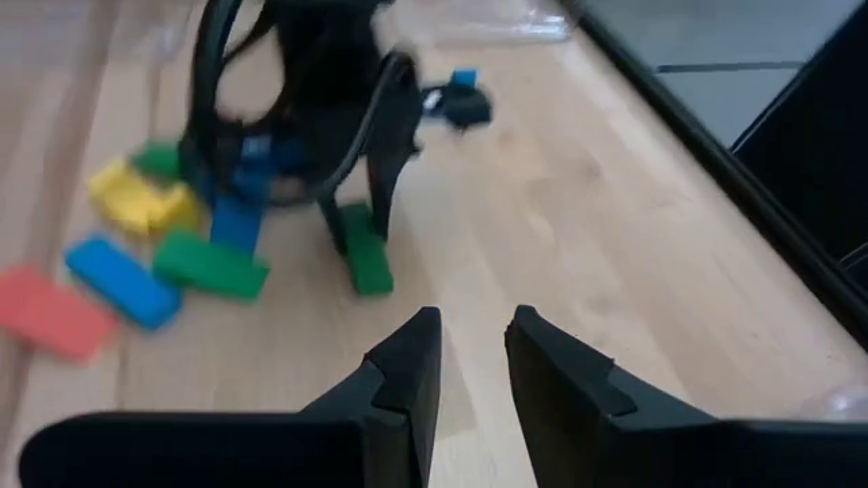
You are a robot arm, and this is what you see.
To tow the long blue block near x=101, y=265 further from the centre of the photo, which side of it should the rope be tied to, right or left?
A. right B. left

B. left

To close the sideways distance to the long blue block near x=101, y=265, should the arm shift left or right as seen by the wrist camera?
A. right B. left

B. left

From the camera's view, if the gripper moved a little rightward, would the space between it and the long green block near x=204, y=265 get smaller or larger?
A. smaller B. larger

B. larger

